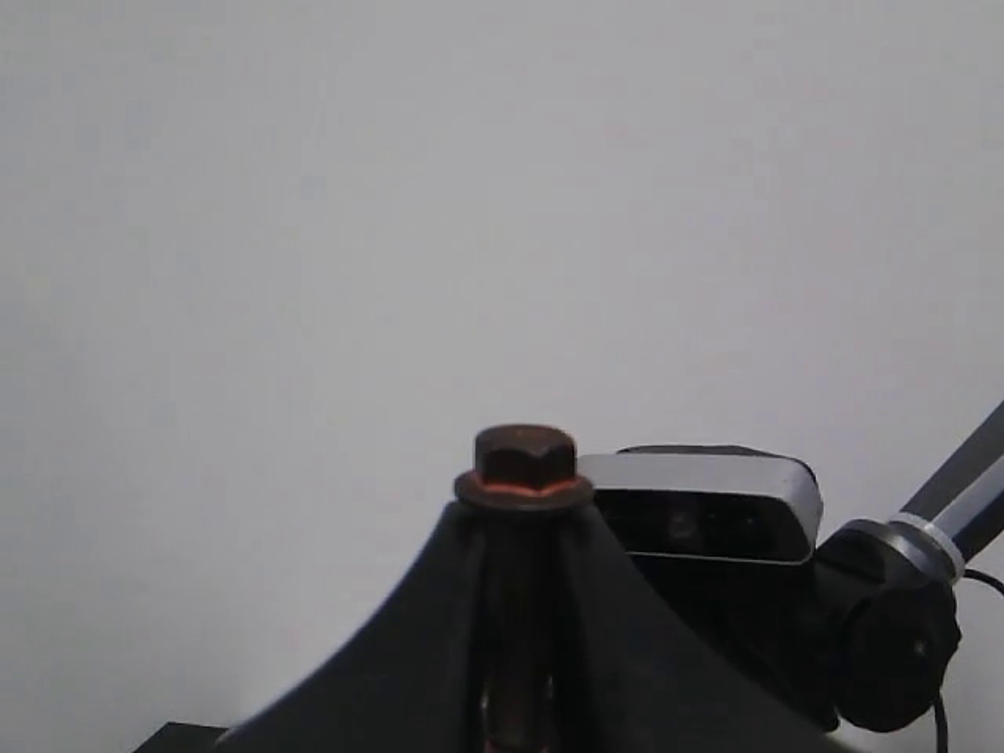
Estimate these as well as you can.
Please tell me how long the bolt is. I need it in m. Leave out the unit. 0.014
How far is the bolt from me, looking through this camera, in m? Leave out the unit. 0.105
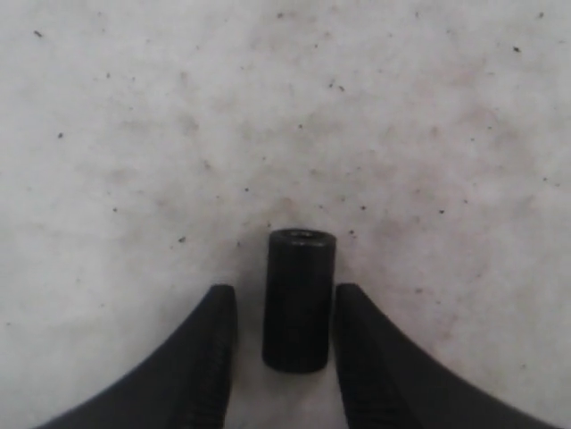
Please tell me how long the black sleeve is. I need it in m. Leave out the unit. 0.036
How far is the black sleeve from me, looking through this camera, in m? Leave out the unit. 0.109
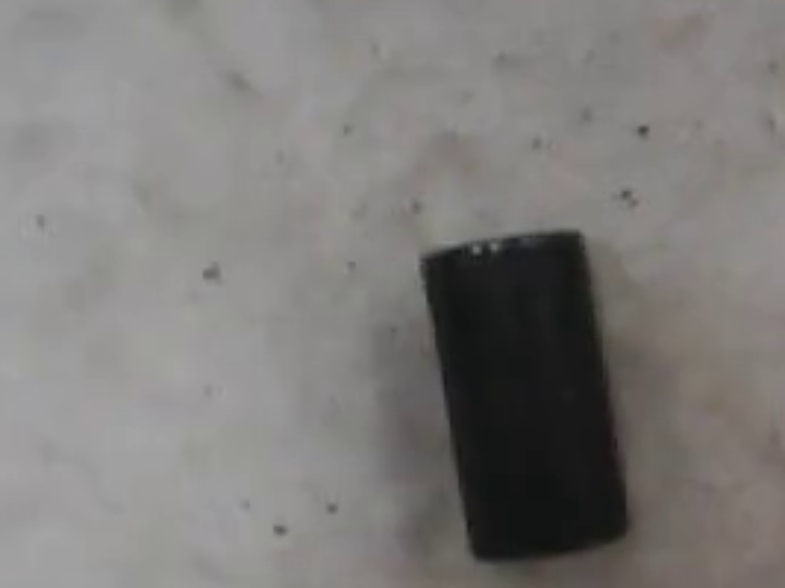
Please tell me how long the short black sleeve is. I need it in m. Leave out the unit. 0.033
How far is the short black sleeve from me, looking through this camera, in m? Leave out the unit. 0.148
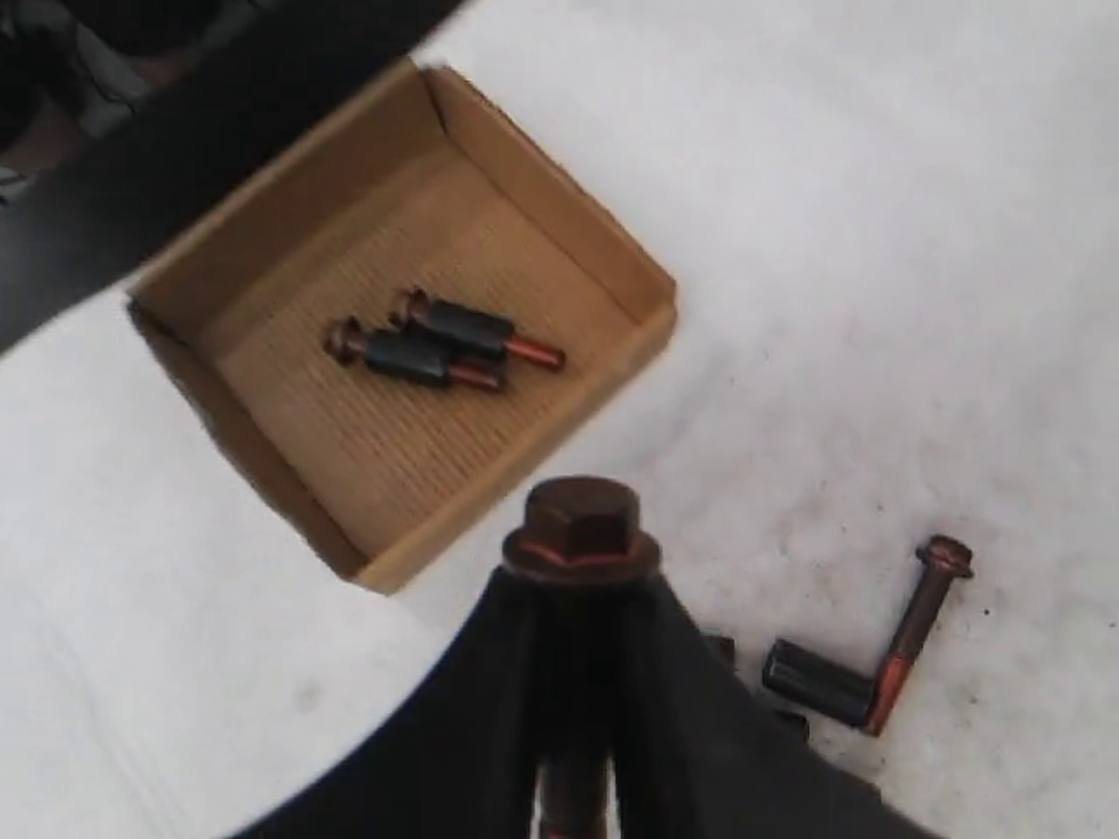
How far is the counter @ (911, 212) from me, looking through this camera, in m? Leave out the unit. 0.367
